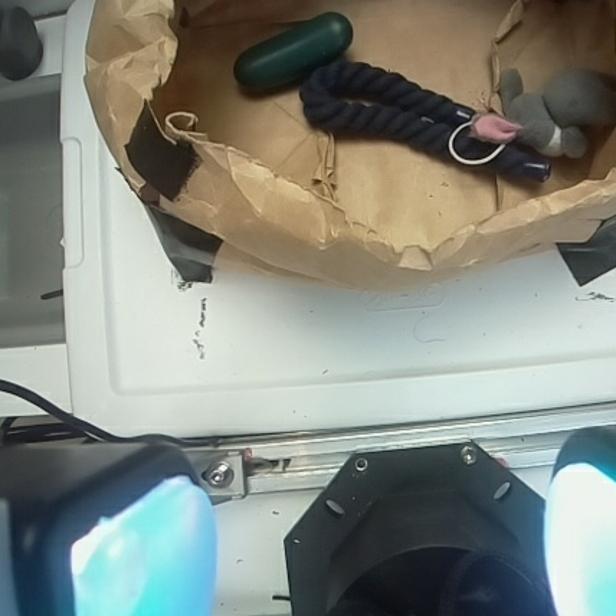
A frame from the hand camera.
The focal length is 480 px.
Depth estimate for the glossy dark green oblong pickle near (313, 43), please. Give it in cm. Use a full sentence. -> The depth of the glossy dark green oblong pickle near (313, 43) is 26.7 cm.
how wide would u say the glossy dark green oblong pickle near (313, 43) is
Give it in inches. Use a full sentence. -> The glossy dark green oblong pickle near (313, 43) measures 1.0 in across.
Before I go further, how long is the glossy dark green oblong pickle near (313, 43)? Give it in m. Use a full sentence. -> At full length, the glossy dark green oblong pickle near (313, 43) measures close to 0.074 m.
